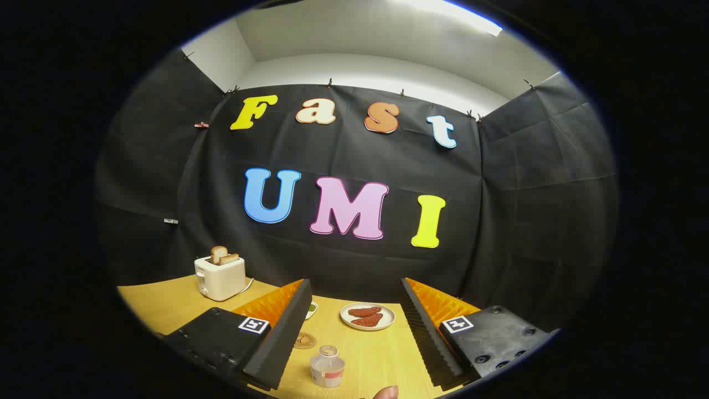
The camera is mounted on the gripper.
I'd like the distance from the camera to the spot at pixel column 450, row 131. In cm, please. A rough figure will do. 94 centimetres.
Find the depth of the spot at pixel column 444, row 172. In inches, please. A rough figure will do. The camera is 35 inches from the spot at pixel column 444, row 172.
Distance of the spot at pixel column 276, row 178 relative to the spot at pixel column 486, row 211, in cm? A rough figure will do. Approximately 114 centimetres.
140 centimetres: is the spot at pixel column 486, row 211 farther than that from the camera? No.
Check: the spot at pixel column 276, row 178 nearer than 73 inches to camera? Yes.
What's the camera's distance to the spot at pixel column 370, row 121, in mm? Approximately 935 millimetres.
